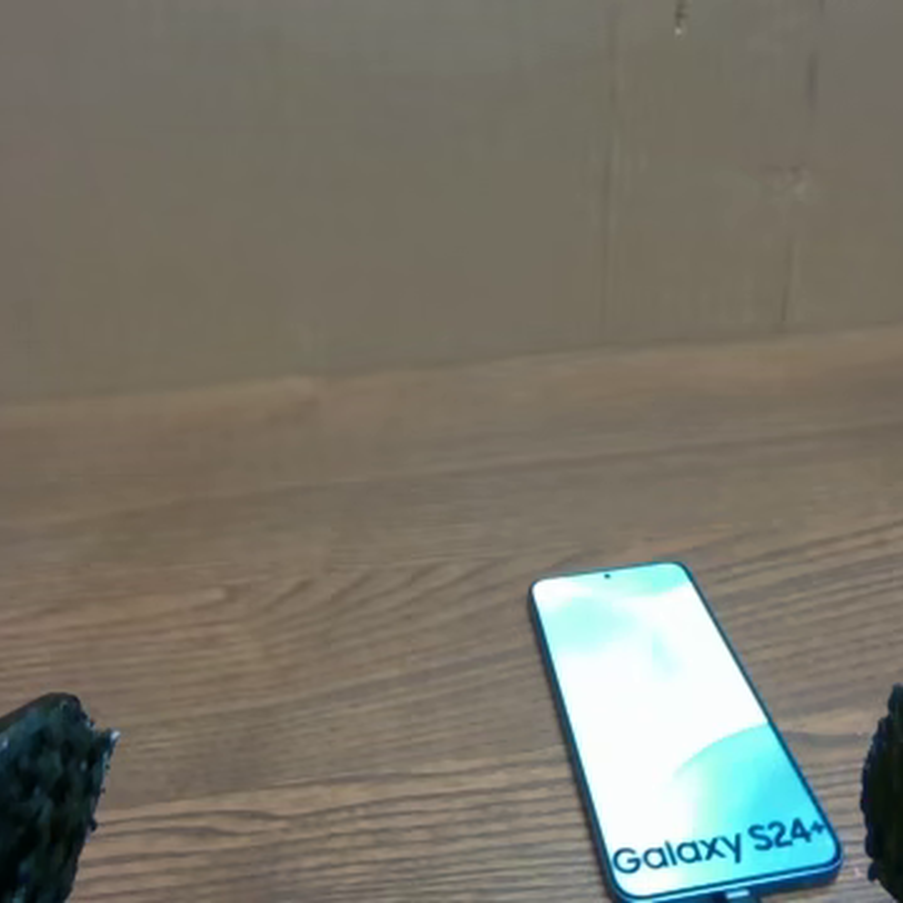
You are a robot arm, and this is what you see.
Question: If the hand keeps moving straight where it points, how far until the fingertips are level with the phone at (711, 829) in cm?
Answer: about 11.1 centimetres

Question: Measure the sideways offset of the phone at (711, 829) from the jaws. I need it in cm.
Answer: right: 7.0 centimetres

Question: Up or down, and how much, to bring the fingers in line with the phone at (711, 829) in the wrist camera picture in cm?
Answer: down: 15.1 centimetres

